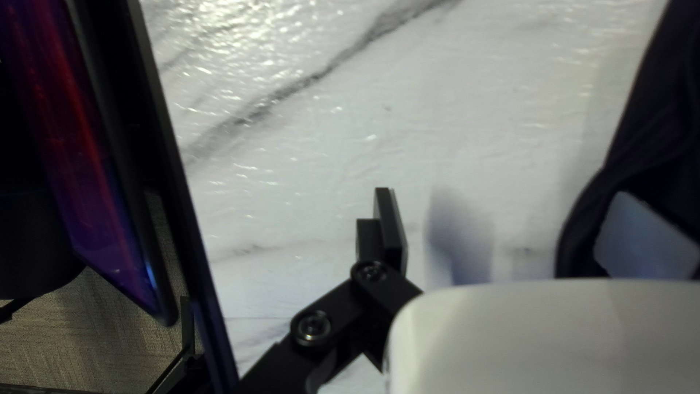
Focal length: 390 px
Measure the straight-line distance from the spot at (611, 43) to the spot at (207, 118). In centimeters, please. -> 18.8 centimeters
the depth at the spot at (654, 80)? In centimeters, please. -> 15.6 centimeters
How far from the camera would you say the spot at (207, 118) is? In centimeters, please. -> 20.2 centimeters
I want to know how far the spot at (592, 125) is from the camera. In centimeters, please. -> 16.9 centimeters
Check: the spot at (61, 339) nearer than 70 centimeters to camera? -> no
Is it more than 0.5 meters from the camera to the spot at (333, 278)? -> no
